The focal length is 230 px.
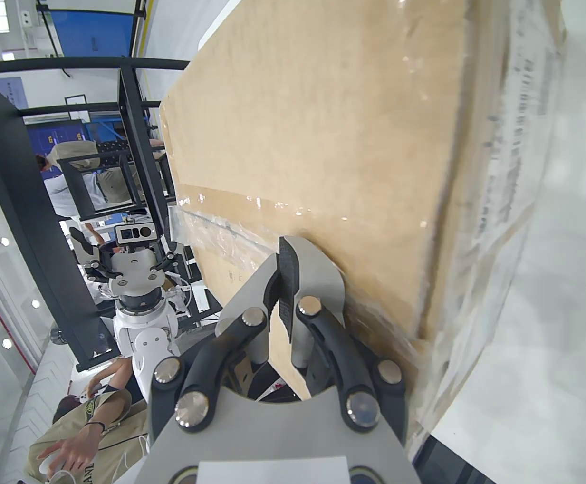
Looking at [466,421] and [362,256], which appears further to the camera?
[466,421]

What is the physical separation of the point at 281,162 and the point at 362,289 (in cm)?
6.6

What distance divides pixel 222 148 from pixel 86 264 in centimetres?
27.2

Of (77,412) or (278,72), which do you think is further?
(77,412)

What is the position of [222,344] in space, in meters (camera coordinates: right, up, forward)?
(-0.022, -0.032, 0.072)

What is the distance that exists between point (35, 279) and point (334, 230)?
2.492ft

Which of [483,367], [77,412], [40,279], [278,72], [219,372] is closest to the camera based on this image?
[219,372]

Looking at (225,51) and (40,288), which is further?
(40,288)

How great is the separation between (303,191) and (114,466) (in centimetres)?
91.9

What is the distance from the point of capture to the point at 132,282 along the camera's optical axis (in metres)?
0.325

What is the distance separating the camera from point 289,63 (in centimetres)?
8.3

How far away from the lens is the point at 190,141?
0.189 meters

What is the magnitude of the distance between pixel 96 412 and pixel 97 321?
0.286m

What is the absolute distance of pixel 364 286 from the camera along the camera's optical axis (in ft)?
0.307

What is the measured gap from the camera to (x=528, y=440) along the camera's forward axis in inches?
7.56

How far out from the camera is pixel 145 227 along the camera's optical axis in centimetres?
39.7

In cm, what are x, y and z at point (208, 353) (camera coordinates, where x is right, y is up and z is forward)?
(-2.5, -3.3, 6.8)

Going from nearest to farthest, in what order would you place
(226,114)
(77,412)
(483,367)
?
1. (226,114)
2. (483,367)
3. (77,412)

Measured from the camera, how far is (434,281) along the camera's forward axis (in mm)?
73

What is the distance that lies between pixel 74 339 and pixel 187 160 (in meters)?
0.685

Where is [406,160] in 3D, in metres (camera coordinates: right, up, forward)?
(0.033, 0.024, 0.067)

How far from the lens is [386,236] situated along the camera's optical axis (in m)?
0.079

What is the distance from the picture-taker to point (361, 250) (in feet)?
0.293
